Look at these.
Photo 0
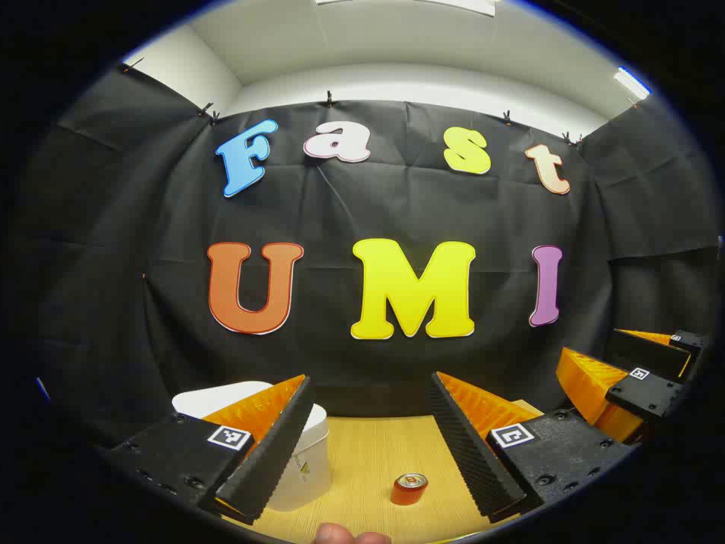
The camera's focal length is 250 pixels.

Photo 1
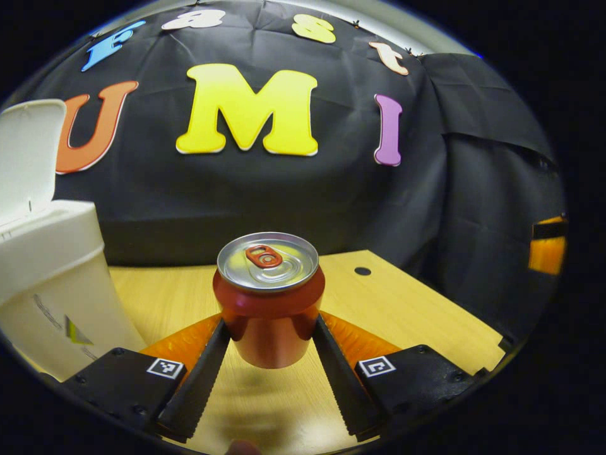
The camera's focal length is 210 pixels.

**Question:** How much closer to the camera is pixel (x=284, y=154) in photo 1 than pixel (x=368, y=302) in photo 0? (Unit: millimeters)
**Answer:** 167

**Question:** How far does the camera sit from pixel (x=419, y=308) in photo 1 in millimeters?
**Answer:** 410

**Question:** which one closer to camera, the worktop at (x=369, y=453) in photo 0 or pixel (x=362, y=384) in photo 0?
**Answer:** worktop at (x=369, y=453) in photo 0

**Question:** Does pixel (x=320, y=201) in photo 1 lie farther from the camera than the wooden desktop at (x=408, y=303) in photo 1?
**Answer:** Yes.

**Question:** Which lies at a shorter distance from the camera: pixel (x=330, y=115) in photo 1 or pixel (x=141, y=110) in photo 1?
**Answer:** pixel (x=141, y=110) in photo 1

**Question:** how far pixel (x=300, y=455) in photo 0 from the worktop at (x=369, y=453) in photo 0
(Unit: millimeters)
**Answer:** 356

